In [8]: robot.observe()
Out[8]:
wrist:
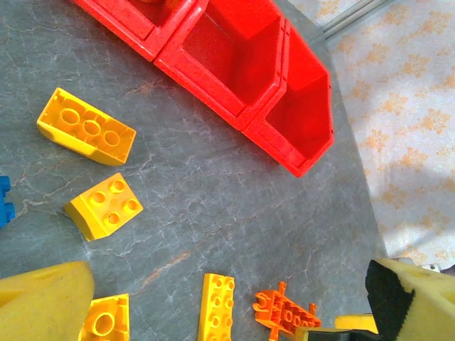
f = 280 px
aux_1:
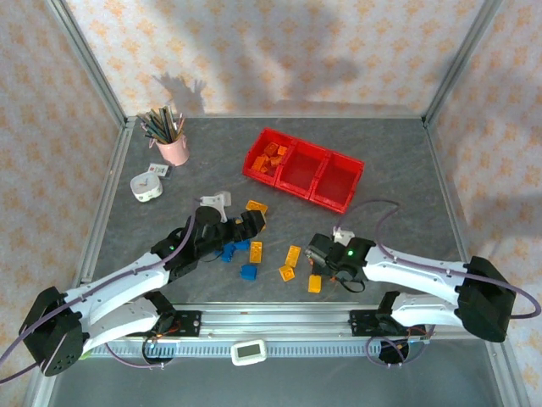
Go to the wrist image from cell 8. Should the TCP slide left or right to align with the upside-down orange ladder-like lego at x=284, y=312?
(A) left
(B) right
(B) right
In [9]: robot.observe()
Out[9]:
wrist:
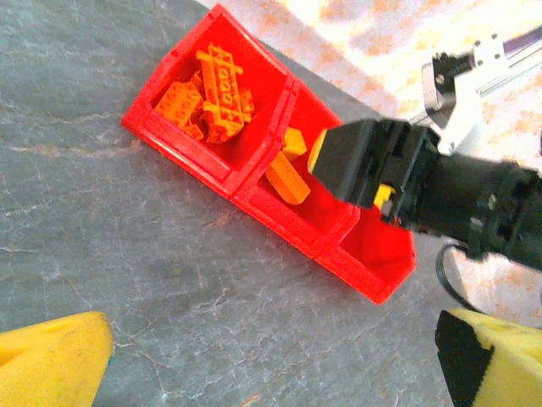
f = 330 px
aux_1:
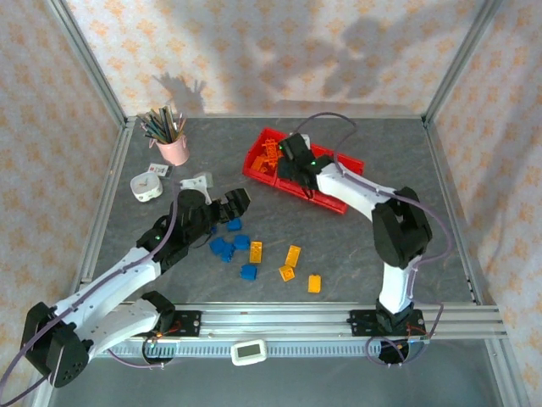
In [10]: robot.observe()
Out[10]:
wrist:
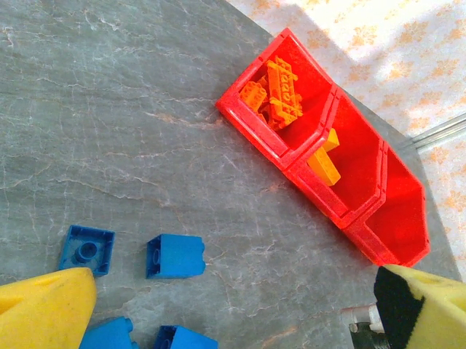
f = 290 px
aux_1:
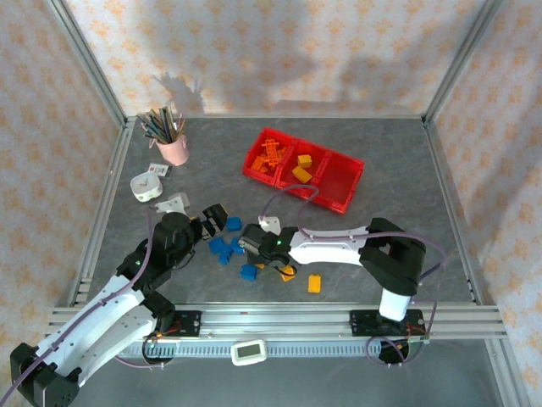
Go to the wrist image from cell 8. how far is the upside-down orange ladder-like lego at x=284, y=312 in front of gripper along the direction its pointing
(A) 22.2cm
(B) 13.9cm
(B) 13.9cm
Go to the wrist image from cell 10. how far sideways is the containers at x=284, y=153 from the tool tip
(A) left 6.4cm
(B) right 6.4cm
(B) right 6.4cm
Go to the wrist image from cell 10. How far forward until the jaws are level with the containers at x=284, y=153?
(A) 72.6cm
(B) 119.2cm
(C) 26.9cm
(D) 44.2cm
(C) 26.9cm
